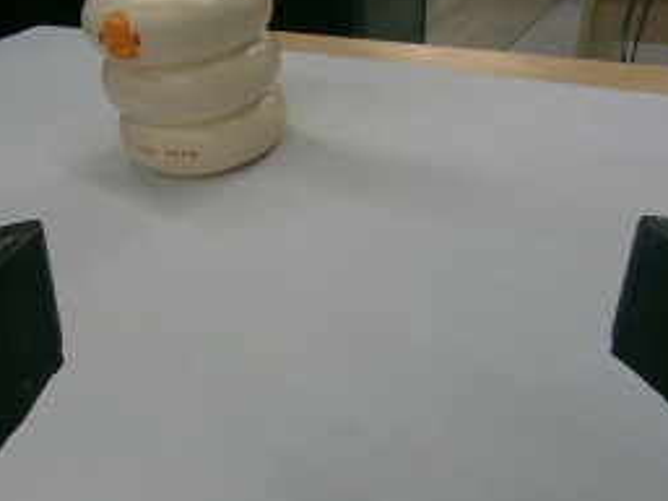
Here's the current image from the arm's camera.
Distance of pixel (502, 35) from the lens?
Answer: I'd estimate 251.6 centimetres.
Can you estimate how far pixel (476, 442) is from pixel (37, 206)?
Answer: Straight line: 26.7 centimetres.
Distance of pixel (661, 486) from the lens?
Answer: Its depth is about 16.3 centimetres.
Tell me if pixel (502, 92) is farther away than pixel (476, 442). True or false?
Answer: true
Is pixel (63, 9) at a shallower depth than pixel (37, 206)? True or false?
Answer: false
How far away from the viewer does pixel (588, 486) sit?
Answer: The depth is 16.4 centimetres.
